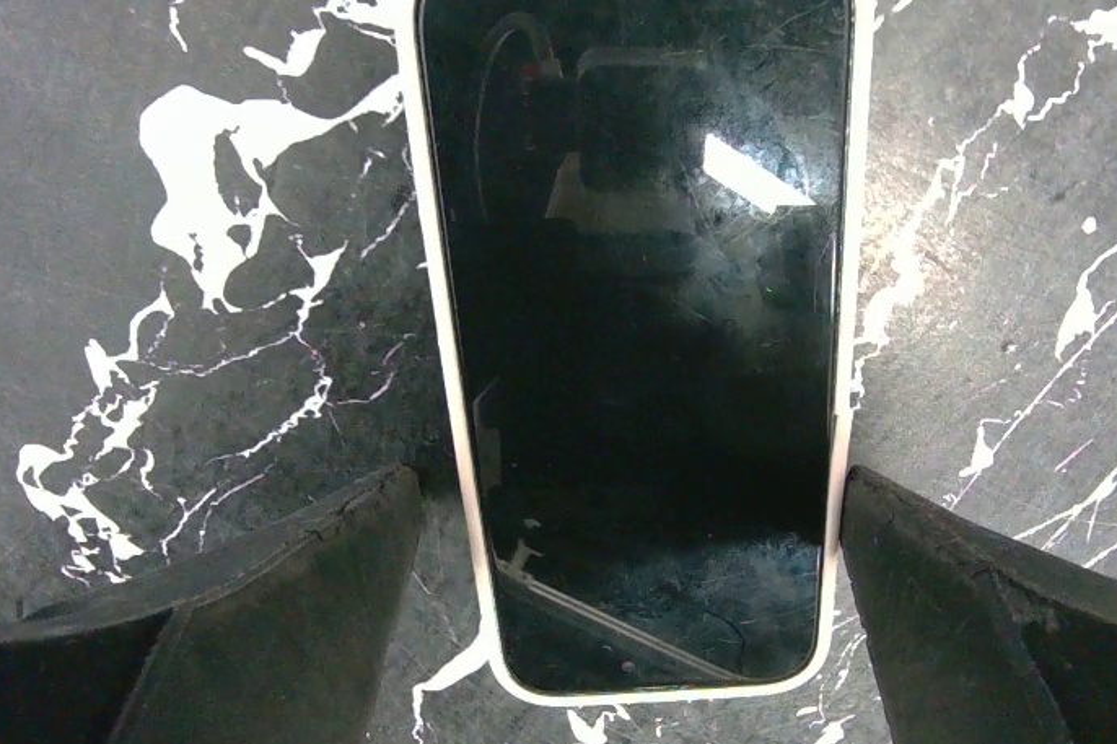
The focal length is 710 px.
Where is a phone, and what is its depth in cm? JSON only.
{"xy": [637, 137], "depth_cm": 11.8}
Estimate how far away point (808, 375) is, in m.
0.133
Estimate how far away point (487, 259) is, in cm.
12.4
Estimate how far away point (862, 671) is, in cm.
17.2
